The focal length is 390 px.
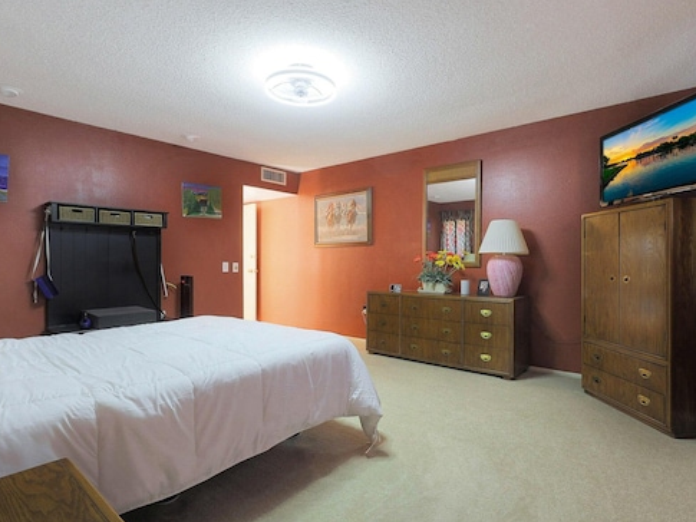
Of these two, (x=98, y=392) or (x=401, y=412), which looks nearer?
(x=98, y=392)

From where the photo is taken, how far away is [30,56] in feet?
8.55

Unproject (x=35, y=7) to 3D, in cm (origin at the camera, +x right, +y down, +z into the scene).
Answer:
(-165, -133, 212)

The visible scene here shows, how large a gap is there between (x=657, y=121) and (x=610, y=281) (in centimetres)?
119

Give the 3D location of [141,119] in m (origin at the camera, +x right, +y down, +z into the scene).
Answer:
(-1.94, -1.33, 3.75)

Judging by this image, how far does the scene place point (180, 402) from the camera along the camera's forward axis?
1488 millimetres

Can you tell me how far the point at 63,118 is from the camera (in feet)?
12.2

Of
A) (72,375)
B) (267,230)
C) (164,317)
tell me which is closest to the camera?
(72,375)

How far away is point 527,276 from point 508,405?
58.5 inches

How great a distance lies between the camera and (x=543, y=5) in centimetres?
205

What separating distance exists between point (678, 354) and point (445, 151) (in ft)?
9.62

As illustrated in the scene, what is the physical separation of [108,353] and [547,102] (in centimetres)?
364

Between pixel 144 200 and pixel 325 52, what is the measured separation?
9.06 ft

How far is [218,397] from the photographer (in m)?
1.60

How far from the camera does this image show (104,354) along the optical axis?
185 cm

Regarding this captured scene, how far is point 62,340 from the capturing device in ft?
7.21

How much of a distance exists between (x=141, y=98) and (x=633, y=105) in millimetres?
4101

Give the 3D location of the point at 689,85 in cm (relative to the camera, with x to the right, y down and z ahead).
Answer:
(263, -135, 299)

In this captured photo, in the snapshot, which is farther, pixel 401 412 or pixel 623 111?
pixel 623 111

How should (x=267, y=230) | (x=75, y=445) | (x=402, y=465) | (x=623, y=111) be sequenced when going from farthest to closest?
(x=267, y=230)
(x=623, y=111)
(x=402, y=465)
(x=75, y=445)

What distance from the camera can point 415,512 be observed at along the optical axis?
5.48ft

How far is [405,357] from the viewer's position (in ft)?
14.0
